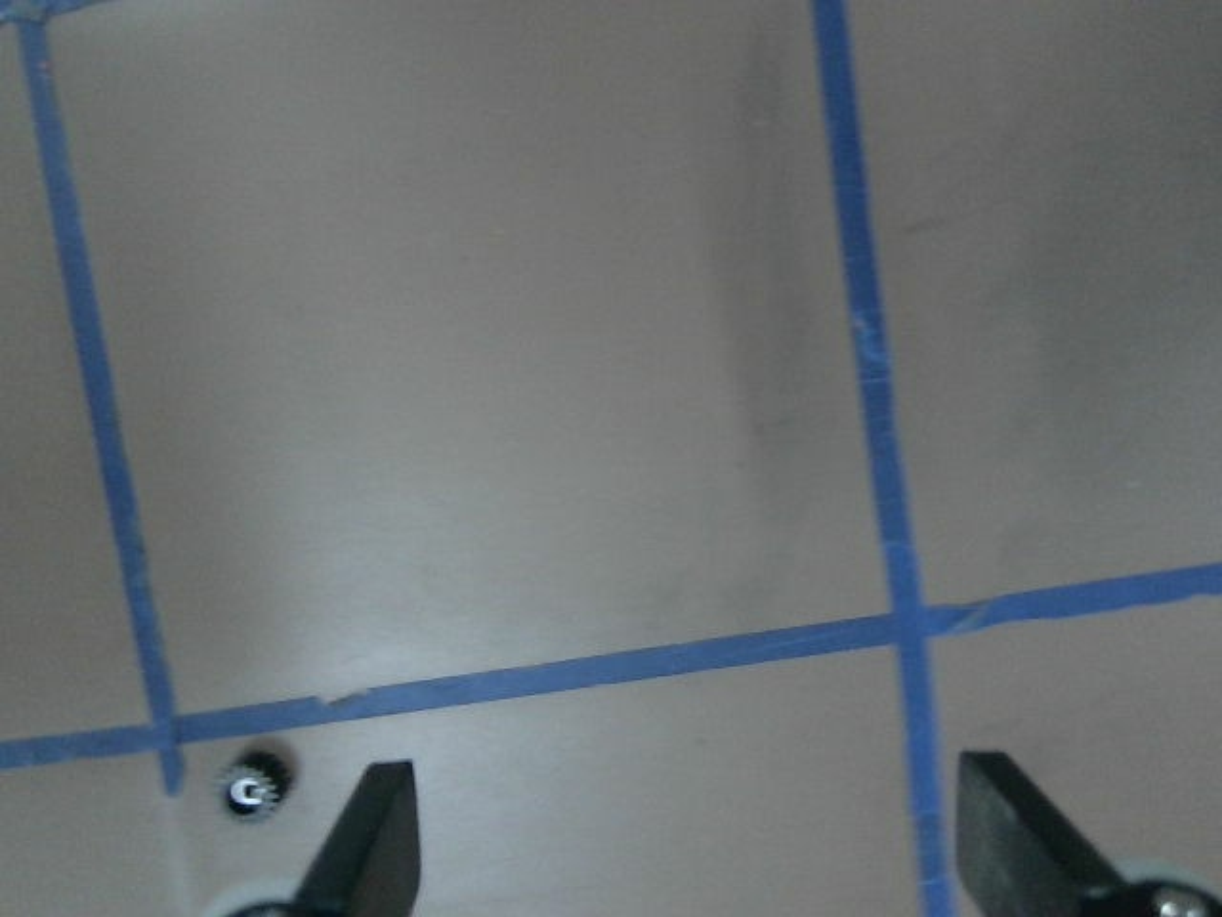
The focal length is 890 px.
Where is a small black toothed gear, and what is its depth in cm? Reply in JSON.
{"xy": [256, 782], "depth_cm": 29.8}
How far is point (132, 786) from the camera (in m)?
0.302
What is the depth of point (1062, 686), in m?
0.276
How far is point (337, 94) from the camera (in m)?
0.272
